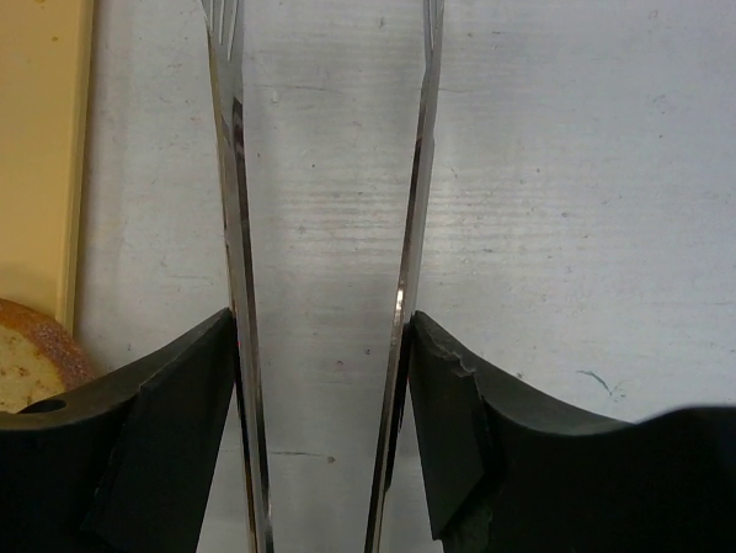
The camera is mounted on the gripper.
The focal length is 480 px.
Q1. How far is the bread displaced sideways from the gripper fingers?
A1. Around 91 mm to the left.

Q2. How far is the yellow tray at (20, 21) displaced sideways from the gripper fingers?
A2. Around 118 mm to the left.

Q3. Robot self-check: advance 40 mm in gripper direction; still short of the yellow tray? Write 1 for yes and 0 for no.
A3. 1

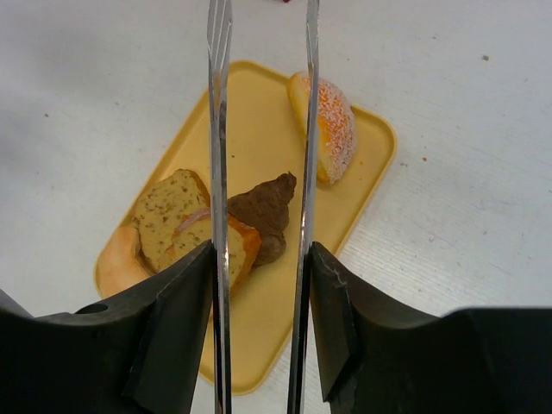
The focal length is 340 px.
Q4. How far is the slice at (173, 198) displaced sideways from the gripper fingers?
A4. Around 101 mm to the left.

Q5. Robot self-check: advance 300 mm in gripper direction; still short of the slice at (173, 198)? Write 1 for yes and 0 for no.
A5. 0

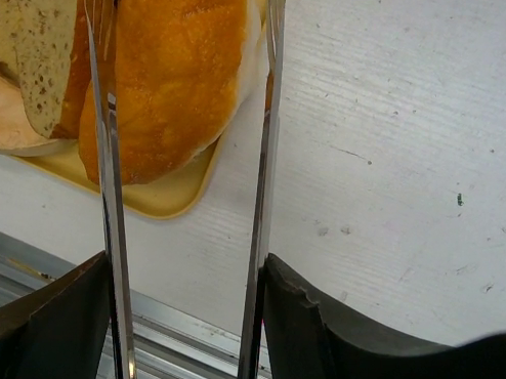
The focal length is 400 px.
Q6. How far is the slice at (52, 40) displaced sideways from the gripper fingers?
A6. Around 76 mm to the left.

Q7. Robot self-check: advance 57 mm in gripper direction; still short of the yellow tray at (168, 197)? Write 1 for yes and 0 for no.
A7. 1

